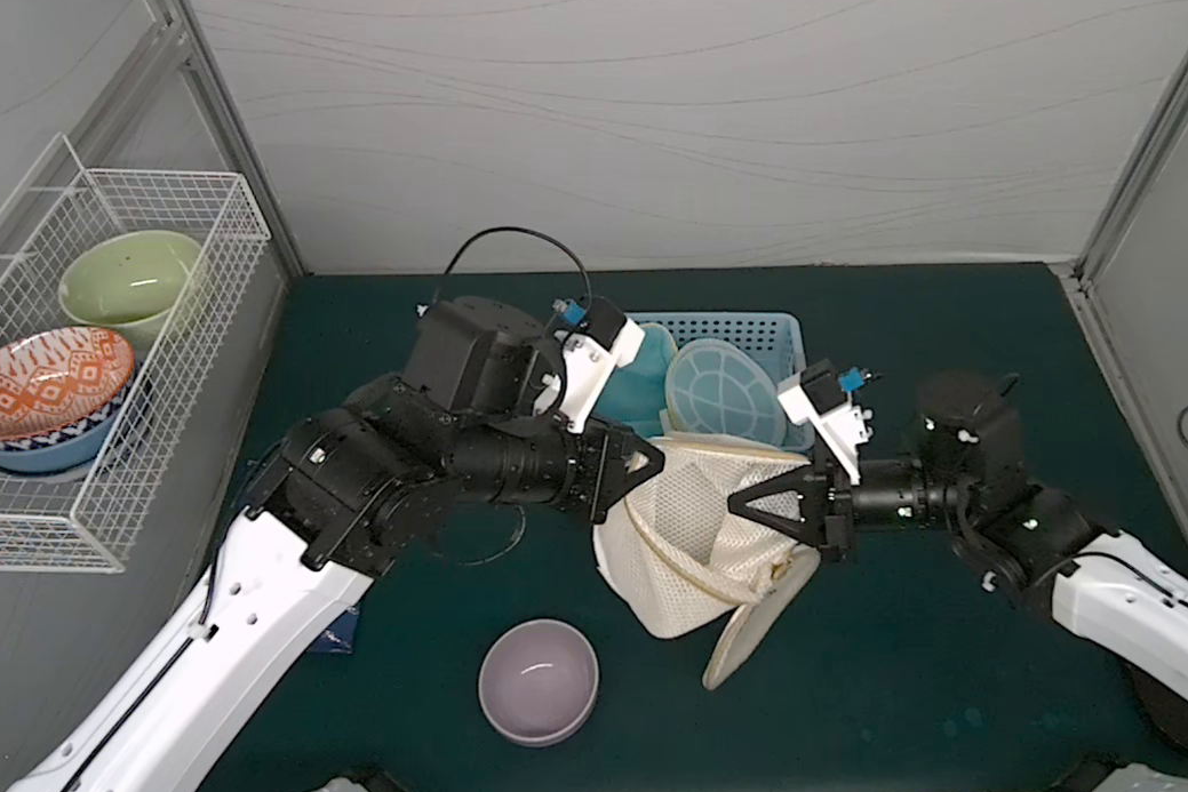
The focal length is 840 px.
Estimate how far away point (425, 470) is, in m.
0.44
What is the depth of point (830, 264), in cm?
127.2
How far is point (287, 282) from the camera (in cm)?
123.6
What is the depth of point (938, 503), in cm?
63.4
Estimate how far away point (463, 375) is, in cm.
46.2
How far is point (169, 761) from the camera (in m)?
0.39
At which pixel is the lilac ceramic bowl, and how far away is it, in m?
(537, 677), 0.848 m
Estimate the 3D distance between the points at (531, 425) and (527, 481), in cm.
3.8
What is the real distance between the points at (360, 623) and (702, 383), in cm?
47.5
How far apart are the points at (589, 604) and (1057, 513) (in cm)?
39.6
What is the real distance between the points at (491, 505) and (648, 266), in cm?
73.9
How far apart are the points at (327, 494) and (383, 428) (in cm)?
7.0
